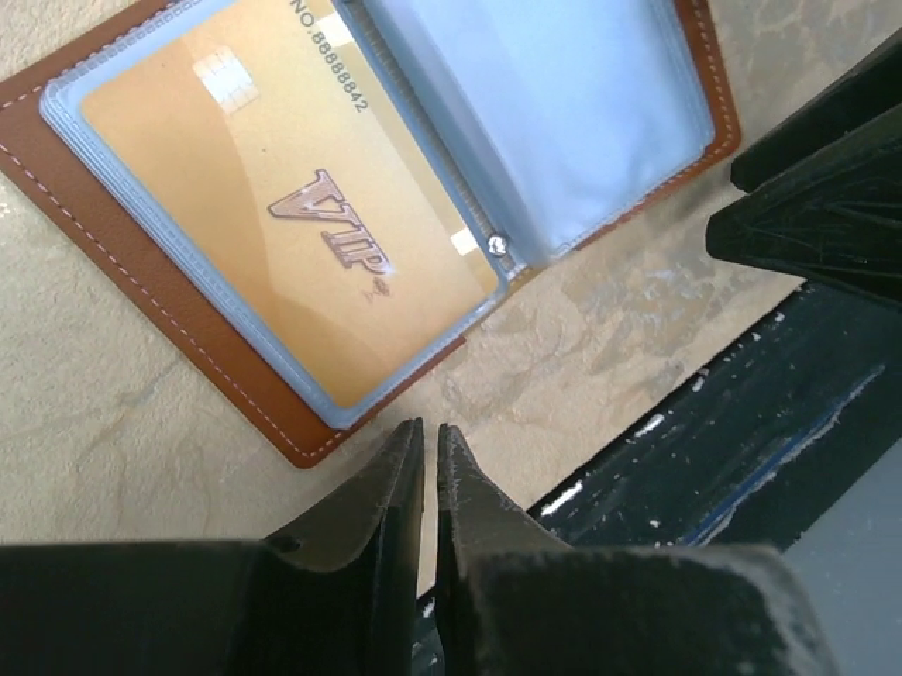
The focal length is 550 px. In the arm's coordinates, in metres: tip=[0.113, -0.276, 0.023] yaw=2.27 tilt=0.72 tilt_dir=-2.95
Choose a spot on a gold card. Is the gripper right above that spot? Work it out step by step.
Gold card: at (261, 130)
Where the gripper would land: (412, 416)
Error right in the picture ≈ -0.039 m
Error up in the picture ≈ 0.075 m
Picture right, in the arm's axes = (cos(yaw), sin(yaw)) = (cos(2.27), sin(2.27)) = (-0.644, 0.765)
Picture up, in the arm's axes = (-sin(yaw), cos(yaw)) = (-0.765, -0.644)
Move = error right × picture right + error up × picture up = -0.039 × (-0.644, 0.765) + 0.075 × (-0.765, -0.644) = (-0.032, -0.078) m
New position = tip + move = (0.113, -0.276) + (-0.032, -0.078) = (0.081, -0.354) m
Length of the move = √((-0.032)² + (-0.078)²) = 0.084 m
Lined up (within 0.02 m)? 0.084 ≥ 0.02, so no
